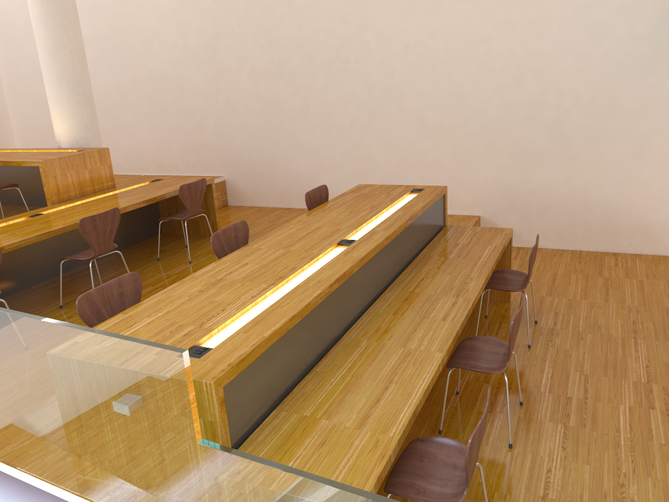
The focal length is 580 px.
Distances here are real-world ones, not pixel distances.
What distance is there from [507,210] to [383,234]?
9.56ft

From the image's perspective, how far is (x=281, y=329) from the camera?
2.31 metres

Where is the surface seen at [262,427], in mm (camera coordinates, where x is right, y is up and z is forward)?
(-272, -663, 2182)

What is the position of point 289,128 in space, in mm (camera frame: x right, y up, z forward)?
(-522, 1407, 6657)

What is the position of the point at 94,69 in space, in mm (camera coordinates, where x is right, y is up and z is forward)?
(-3135, 2367, 7564)

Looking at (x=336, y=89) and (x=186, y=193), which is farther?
(x=336, y=89)

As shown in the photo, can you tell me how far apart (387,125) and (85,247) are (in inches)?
128

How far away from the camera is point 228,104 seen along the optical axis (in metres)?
6.89

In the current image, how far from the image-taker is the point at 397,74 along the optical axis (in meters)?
5.96

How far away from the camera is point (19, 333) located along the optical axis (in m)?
2.17

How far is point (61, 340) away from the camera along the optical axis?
2.05 metres

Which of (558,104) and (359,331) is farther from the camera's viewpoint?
(558,104)

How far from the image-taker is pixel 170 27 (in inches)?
272

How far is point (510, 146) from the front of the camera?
225 inches

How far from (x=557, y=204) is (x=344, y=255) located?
3.40m

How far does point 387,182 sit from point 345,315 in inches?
143

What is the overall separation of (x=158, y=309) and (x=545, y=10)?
4508 mm

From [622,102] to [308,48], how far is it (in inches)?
125

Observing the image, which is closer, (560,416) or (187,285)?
(187,285)

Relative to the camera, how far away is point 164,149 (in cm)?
749

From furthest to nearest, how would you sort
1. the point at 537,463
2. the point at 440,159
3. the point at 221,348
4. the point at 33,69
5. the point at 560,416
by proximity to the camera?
the point at 33,69 > the point at 440,159 > the point at 560,416 > the point at 537,463 > the point at 221,348

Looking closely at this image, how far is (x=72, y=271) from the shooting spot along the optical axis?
513 centimetres

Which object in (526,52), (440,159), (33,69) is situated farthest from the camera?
(33,69)
